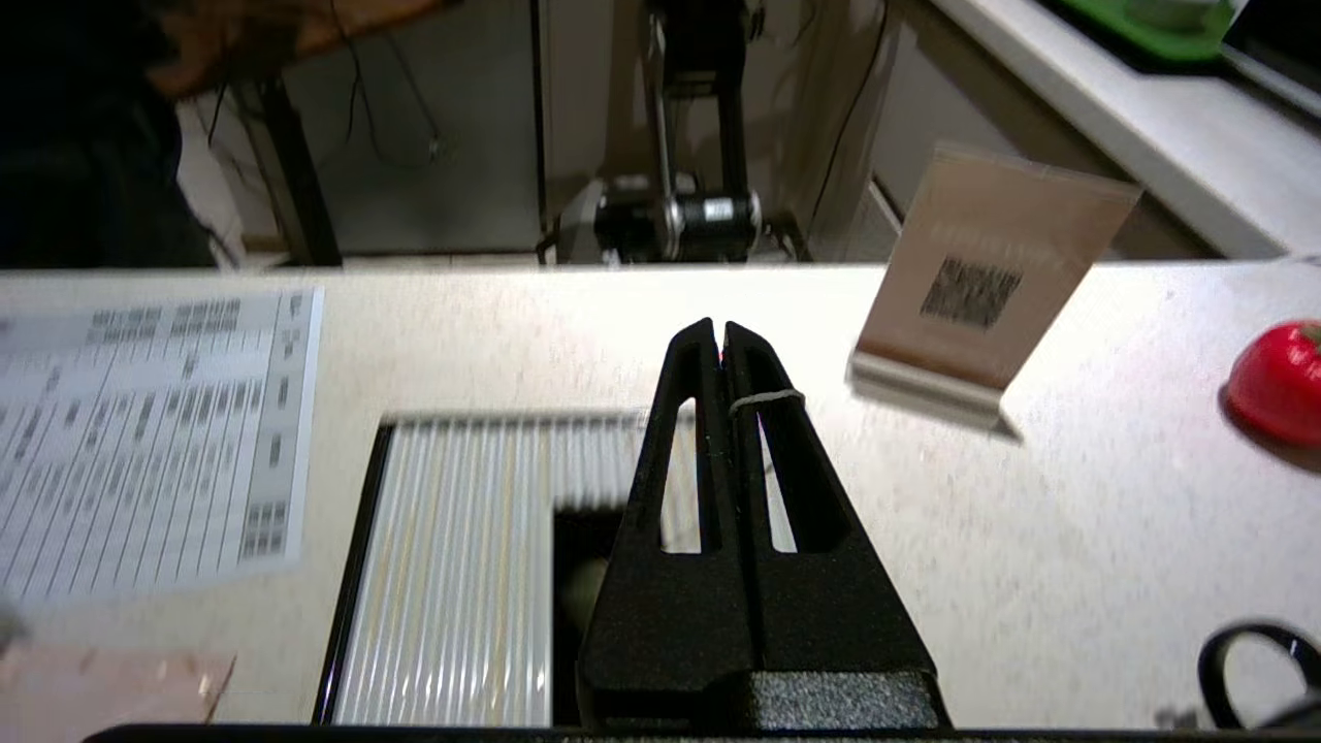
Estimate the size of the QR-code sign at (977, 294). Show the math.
Real size: about 4.3 cm
Edges: (932, 284), (1006, 301)
Apparent size = sqrt((1006 - 932)^2 + (301 - 284)^2) = 76 px
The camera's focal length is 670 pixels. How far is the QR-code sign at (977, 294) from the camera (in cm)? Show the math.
Distance from the camera = focal length * real size / apparent size = 670 * 4.3 / 76 = 37.9 cm
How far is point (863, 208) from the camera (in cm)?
146.2
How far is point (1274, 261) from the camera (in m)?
0.61
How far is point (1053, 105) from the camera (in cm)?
89.8
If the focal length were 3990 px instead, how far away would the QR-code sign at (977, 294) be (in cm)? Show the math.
Distance from the camera = focal length * real size / apparent size = 3990 * 4.3 / 76 = 225.8 cm
